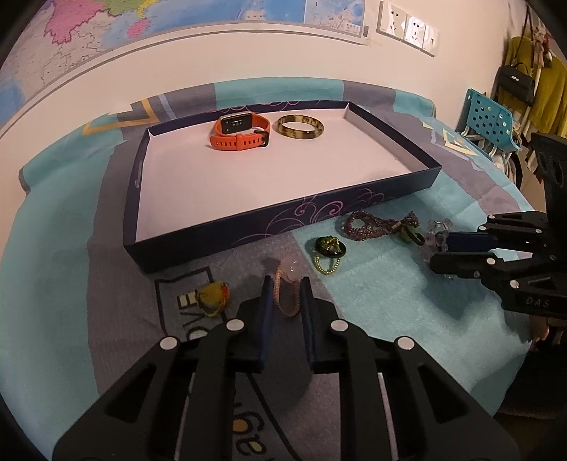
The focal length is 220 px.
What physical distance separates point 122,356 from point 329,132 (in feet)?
1.044

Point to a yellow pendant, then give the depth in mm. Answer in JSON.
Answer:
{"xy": [213, 296], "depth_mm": 113}

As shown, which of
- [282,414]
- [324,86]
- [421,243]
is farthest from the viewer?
[324,86]

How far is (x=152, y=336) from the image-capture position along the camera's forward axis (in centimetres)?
9.9

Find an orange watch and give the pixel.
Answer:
[241,133]

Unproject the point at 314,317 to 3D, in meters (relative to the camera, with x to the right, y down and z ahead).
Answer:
(0.012, 0.037, 0.085)

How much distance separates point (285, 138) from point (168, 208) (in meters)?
0.157

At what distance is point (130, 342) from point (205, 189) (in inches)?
5.34

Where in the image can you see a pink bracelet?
(285, 296)

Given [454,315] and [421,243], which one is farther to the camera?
[421,243]

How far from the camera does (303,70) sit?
333mm

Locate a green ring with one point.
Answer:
(330,250)

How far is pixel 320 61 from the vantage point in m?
0.327

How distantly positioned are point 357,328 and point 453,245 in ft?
0.428

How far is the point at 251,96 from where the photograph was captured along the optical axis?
0.317 meters

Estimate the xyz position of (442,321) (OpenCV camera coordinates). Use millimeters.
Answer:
(113, 66, 115)

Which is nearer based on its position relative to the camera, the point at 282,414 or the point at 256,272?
the point at 282,414

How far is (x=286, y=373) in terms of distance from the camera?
97 millimetres

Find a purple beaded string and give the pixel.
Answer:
(376, 223)

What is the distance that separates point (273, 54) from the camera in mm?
290

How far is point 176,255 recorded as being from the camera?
0.125 metres

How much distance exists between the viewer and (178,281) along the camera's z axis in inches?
4.94

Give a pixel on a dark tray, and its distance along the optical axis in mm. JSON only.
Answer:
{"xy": [284, 227], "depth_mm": 151}
